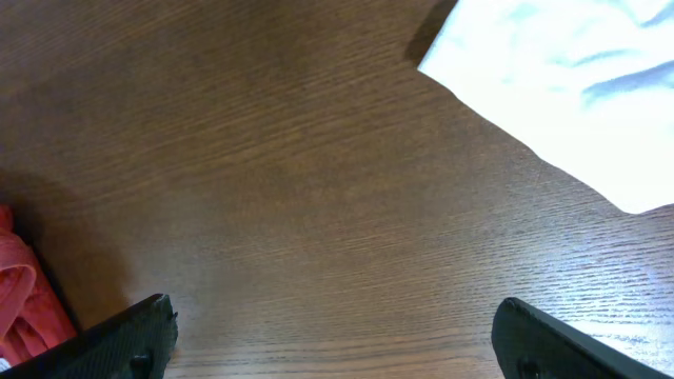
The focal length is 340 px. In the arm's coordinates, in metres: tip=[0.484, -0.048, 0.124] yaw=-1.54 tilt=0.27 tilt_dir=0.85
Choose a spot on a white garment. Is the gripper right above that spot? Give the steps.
White garment: at (558, 66)
Going straight down, the gripper lands at: (375, 194)
Gap right in the image ~ 0.091 m
Gap up in the image ~ 0.075 m
Image right, in the arm's axes = (cos(yaw), sin(yaw)) = (cos(-1.54), sin(-1.54)) = (0.031, -1.000)
Image up, in the arm's axes = (-sin(yaw), cos(yaw)) = (1.000, 0.031)
Move = gap right * image right + gap up * image up = 0.091 * (0.031, -1.000) + 0.075 * (1.000, 0.031) = (0.078, -0.089) m
Target = tip + move = (0.484, -0.048) + (0.078, -0.089) = (0.562, -0.137) m
Distance to move = sqrt(0.078**2 + (-0.089)**2) = 0.118 m
Lined up (within 0.02 m)? 0.118 >= 0.02, so no
